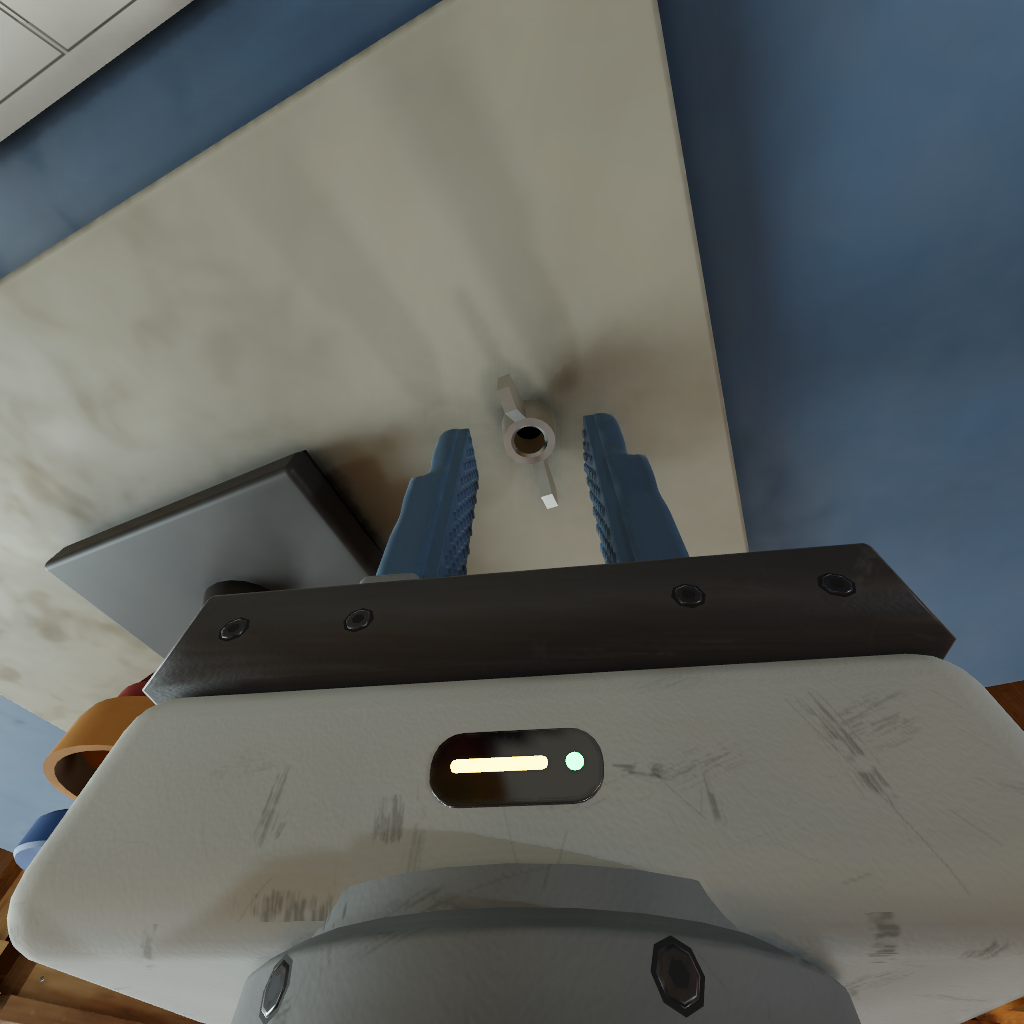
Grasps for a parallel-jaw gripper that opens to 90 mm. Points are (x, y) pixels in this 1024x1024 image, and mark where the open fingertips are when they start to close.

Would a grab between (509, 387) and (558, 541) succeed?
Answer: No

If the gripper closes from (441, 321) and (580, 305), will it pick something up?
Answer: No

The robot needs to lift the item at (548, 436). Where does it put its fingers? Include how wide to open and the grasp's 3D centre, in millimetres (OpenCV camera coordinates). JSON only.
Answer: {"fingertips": [[475, 436], [584, 426]], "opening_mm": 39, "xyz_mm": [6, -29, 172]}

